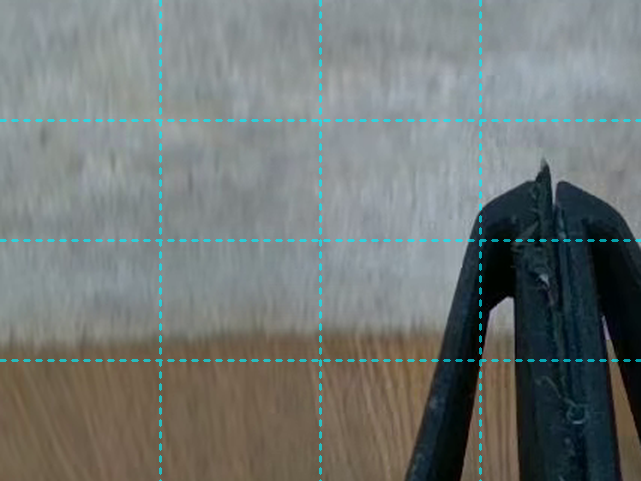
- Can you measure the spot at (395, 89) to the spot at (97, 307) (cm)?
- As the crow flies, the spot at (395, 89) to the spot at (97, 307) is 19.2 centimetres.
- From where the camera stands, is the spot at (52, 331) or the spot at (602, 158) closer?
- Weighing the spot at (52, 331) against the spot at (602, 158) for camera distance, the nearer is the spot at (602, 158).
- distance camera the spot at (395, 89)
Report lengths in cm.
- From where the picture was taken, the spot at (395, 89) is about 43.8 centimetres away.
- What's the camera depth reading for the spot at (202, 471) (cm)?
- From the viewpoint of this photo, the spot at (202, 471) is 54.5 centimetres away.
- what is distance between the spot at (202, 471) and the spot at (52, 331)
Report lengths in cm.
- From the spot at (202, 471) to the spot at (52, 331) it is 11.0 centimetres.
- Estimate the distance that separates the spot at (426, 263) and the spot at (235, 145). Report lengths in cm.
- The distance separating the spot at (426, 263) and the spot at (235, 145) is roughly 10.6 centimetres.
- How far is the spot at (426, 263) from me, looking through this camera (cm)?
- Looking through the camera, the spot at (426, 263) is about 46.8 centimetres away.
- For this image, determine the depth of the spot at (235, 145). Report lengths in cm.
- The spot at (235, 145) appears at a camera distance of 46.3 centimetres.
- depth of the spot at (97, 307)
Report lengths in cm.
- In this image, the depth of the spot at (97, 307) is roughly 51.0 centimetres.
